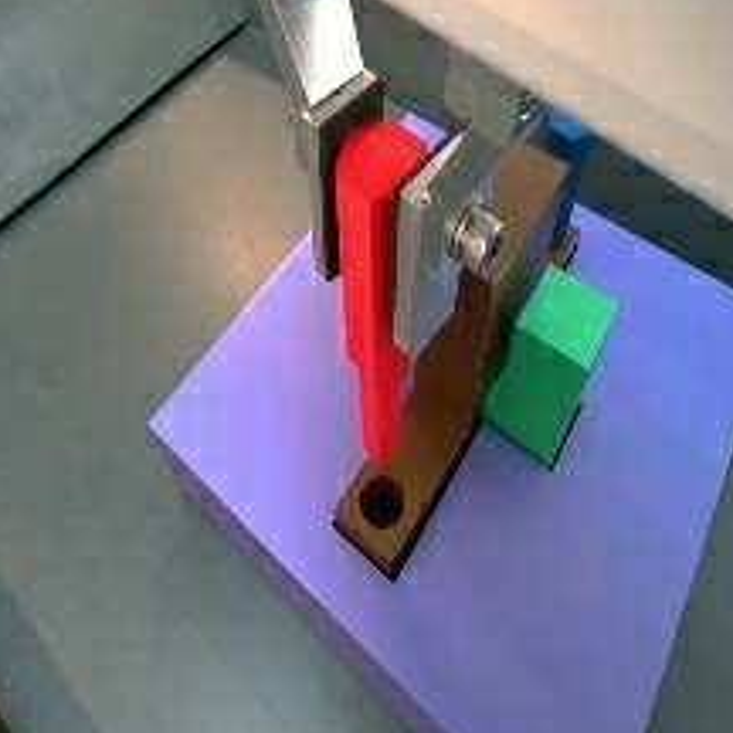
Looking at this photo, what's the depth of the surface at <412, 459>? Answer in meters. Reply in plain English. The surface at <412, 459> sits about 0.233 m away.
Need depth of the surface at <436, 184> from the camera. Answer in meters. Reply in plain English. It's roughly 0.115 m from the lens.
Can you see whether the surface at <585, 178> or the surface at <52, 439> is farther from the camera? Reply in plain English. The surface at <585, 178>, by depth.
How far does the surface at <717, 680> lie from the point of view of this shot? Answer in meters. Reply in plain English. 0.248 m, roughly.
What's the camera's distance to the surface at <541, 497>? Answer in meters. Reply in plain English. Roughly 0.234 m.
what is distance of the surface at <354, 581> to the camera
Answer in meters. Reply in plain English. Maybe 0.219 m.
